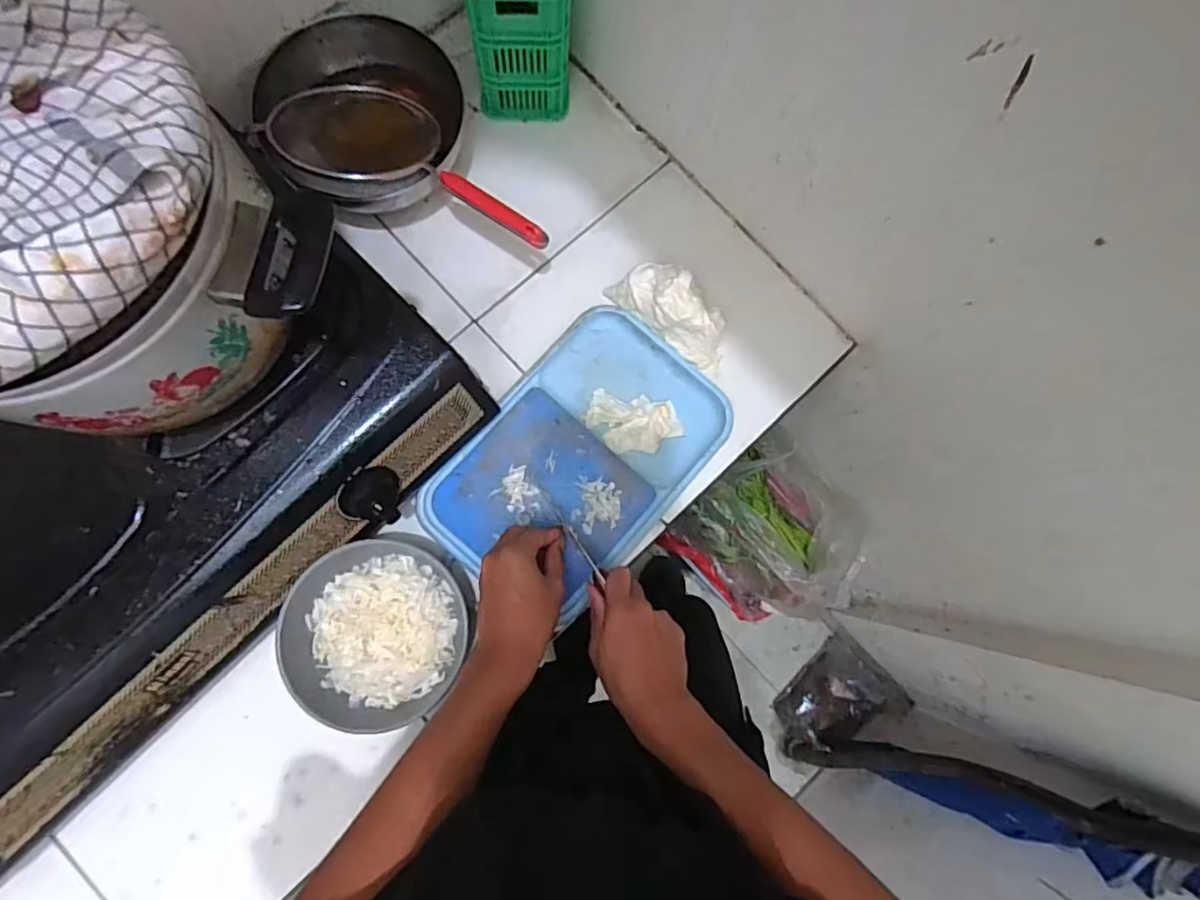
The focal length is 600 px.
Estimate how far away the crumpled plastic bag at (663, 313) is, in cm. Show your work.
Endpoints: (605, 288), (715, 373)
Real span ≈ 14.4 cm
Span in the image = √((715 − 605)² + (373 − 288)²) = 139 px
Depth = focal length × real span ÷ span in the image = 600 × 14.4 ÷ 139 = 62.2 cm
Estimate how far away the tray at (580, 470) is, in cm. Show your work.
Endpoints: (676, 353), (475, 577)
Real span ≈ 30.9 cm
Span in the image = √((676 − 475)² + (577 − 353)²) = 301 px
Depth = focal length × real span ÷ span in the image = 600 × 30.9 ÷ 301 = 61.6 cm
